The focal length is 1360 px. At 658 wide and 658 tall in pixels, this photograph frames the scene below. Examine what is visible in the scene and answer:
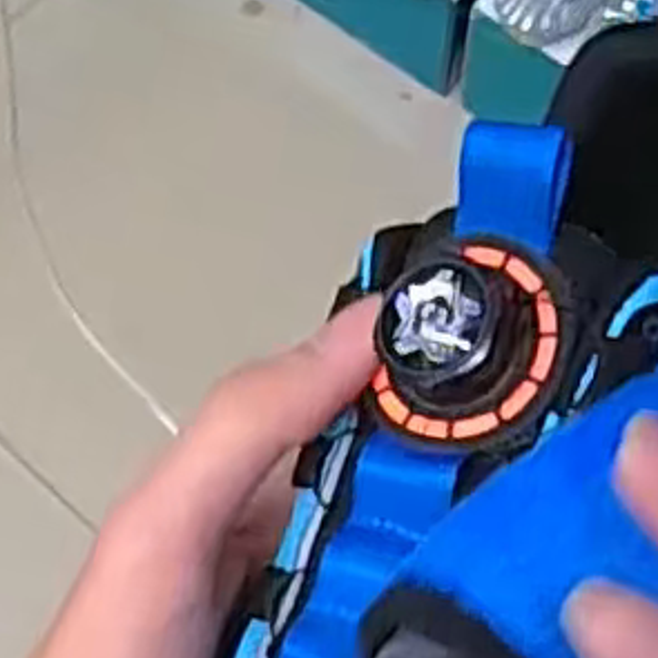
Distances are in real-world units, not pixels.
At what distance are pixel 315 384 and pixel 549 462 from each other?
0.055 metres

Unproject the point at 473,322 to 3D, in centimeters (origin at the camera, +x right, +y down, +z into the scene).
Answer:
(2.6, -0.1, 24.9)

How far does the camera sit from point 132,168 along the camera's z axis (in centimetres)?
107.9

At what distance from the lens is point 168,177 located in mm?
1079

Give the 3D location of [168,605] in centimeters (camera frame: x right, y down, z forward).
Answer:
(-3.0, 5.1, 25.2)

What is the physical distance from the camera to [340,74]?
3.641 ft

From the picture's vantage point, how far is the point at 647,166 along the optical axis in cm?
30.4

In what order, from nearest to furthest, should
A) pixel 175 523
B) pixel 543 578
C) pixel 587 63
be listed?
pixel 543 578
pixel 175 523
pixel 587 63

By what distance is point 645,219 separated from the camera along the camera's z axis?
0.996ft

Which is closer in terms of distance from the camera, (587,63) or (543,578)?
(543,578)

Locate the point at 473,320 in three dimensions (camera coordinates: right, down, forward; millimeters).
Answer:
(26, -2, 249)

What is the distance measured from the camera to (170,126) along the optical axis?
1.104 meters

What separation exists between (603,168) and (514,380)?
3.22 inches

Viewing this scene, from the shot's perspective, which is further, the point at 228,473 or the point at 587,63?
the point at 587,63

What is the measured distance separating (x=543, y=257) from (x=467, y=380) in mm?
28

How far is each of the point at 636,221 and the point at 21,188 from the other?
82.7cm

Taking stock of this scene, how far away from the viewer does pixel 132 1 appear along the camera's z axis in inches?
45.56

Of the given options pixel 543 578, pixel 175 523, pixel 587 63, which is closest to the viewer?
pixel 543 578

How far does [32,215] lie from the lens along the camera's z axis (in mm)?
1056

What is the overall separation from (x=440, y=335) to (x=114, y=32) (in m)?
0.950

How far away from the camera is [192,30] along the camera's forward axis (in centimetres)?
114.8
